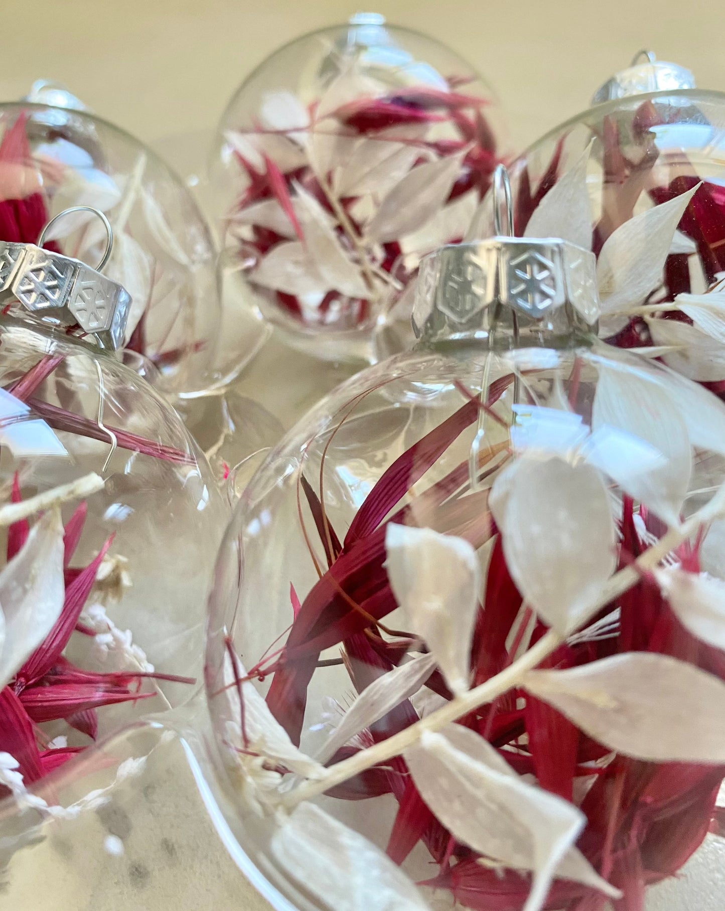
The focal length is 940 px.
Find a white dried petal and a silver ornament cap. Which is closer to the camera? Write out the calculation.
White dried petal: pixel (556, 537), depth ~ 11.5 cm
Silver ornament cap: pixel (505, 287), depth ~ 13.8 cm
Depths: 11.5 < 13.8
Closer: white dried petal
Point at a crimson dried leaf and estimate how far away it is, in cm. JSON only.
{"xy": [100, 435], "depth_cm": 15.3}
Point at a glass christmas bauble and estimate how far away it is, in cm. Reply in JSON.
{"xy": [349, 180], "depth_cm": 20.0}
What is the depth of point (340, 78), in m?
0.210
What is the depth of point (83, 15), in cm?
28.5
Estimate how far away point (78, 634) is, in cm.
14.8
